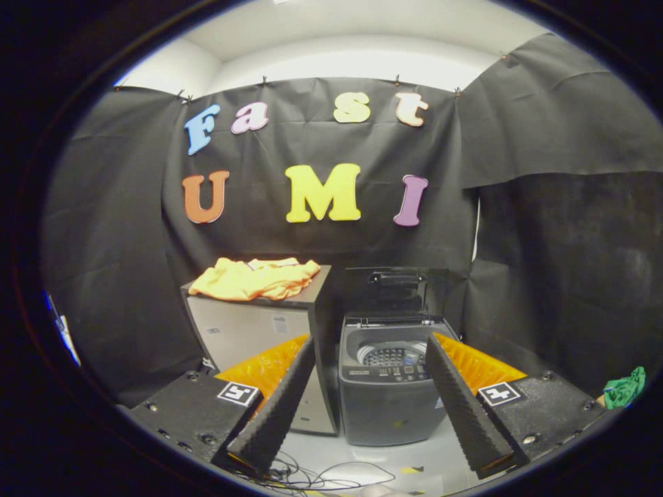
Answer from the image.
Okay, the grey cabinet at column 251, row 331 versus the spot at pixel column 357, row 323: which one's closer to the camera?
the grey cabinet at column 251, row 331
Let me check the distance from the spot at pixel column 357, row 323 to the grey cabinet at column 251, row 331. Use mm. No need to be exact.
386 mm
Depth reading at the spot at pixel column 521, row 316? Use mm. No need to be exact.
646 mm
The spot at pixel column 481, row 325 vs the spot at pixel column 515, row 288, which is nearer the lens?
the spot at pixel column 515, row 288
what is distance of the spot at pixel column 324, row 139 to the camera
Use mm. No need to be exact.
991 mm
